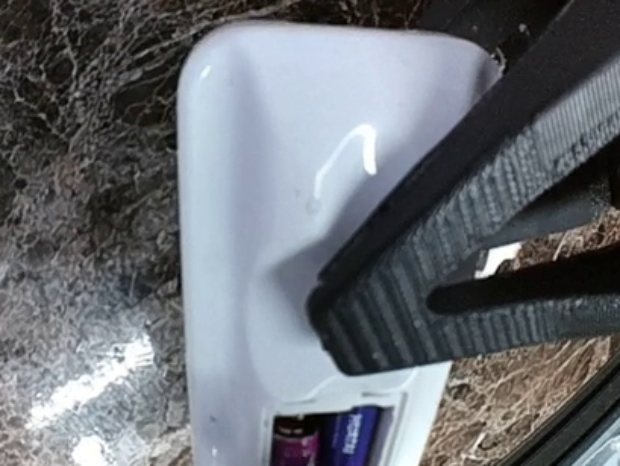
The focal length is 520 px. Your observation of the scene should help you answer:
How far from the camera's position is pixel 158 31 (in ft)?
0.436

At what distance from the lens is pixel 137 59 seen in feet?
0.435

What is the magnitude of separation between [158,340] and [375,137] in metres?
0.114

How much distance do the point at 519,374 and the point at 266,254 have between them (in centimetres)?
19.6

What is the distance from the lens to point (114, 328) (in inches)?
5.86

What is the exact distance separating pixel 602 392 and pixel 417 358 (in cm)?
25.4

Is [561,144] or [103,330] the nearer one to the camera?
[561,144]

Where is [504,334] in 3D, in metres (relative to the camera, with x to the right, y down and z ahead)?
(0.029, 0.015, 0.073)

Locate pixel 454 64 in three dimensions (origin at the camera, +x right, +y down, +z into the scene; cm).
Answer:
(2.0, -2.3, 6.8)

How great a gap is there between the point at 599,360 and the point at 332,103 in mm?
257

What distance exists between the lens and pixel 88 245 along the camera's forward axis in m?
0.140

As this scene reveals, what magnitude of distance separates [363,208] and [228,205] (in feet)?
0.058

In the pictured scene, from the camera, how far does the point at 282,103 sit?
62 millimetres

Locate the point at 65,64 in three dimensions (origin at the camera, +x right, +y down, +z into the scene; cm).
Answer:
(-6.6, -4.6, 12.5)

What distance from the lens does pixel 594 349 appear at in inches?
9.64

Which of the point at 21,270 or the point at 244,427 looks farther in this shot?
the point at 21,270

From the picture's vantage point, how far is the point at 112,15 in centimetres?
12.7

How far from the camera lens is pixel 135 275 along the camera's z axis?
0.148 metres

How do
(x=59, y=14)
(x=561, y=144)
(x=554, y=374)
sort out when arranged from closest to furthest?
1. (x=561, y=144)
2. (x=59, y=14)
3. (x=554, y=374)

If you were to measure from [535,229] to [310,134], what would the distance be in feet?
0.209

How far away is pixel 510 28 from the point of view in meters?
0.093

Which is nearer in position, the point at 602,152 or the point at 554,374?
the point at 602,152

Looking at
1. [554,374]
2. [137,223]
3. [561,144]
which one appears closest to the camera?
[561,144]
